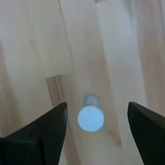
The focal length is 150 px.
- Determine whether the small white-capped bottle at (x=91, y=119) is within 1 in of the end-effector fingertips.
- No.
